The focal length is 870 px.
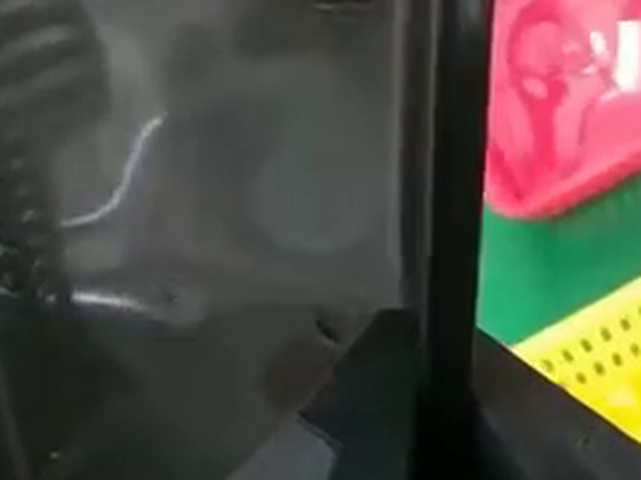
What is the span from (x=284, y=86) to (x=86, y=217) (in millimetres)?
46

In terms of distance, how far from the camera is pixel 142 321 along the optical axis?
16.1 centimetres

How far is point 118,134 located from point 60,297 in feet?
0.119

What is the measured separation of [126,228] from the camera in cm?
15.5

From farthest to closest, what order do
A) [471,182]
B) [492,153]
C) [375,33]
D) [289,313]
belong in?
[492,153], [289,313], [375,33], [471,182]

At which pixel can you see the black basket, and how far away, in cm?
[447, 300], 7.6 cm

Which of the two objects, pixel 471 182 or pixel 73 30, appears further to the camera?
pixel 73 30

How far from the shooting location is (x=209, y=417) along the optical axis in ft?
0.538

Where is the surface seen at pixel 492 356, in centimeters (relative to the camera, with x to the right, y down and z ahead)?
(1.8, 1.2, 9.1)

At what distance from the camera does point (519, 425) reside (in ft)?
0.243

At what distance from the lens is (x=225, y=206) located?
0.148 meters

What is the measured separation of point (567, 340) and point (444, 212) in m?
0.218

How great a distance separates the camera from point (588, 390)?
12.10 inches

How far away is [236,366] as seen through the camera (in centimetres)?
15.8

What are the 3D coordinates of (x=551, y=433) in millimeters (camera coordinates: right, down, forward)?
(19, 16, 72)

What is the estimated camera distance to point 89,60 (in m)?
0.143

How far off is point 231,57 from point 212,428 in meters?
0.070

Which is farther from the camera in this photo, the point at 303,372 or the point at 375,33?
the point at 303,372
